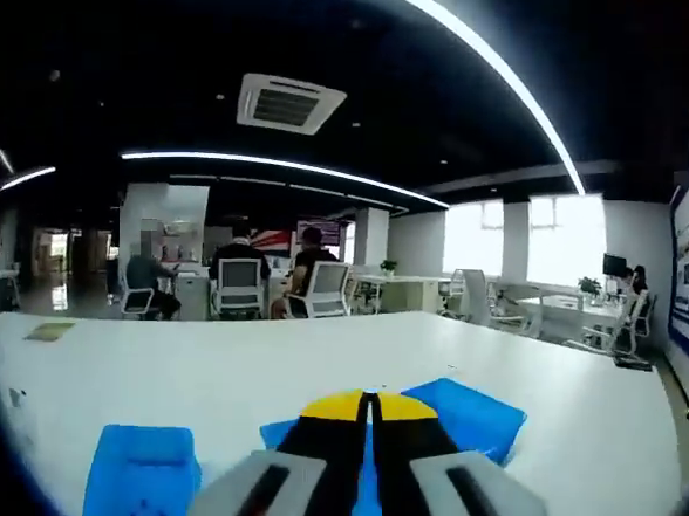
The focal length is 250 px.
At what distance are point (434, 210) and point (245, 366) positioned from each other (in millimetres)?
5215

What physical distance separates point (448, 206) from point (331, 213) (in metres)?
2.49

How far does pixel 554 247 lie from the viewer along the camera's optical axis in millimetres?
3260

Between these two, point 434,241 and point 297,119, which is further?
point 434,241

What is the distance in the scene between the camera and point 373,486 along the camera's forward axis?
0.17 metres

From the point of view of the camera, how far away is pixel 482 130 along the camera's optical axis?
2.31 meters

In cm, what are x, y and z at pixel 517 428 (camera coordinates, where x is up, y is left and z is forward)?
(-21.2, -21.6, 19.7)

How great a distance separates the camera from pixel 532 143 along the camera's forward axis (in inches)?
87.60

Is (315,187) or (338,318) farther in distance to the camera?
(315,187)

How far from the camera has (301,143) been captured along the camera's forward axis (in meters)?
3.04

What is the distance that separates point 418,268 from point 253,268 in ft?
12.33

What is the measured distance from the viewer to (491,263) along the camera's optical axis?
4216mm

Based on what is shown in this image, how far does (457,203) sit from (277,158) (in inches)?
141.01

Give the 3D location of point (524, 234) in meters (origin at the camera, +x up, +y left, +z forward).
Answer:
(0.526, -3.358, 3.753)

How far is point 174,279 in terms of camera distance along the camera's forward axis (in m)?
2.28

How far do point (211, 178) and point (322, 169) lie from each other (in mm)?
2184

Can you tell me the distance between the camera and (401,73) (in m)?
1.65

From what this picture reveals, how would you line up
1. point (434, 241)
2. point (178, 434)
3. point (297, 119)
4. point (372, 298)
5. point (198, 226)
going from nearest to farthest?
point (178, 434)
point (297, 119)
point (198, 226)
point (372, 298)
point (434, 241)

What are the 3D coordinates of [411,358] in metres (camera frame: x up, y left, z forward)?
(-0.256, -0.171, 0.577)

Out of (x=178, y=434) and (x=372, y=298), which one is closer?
(x=178, y=434)

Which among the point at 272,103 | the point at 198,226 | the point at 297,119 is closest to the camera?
the point at 272,103

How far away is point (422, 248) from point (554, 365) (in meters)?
4.83

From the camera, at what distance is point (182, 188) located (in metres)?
3.19
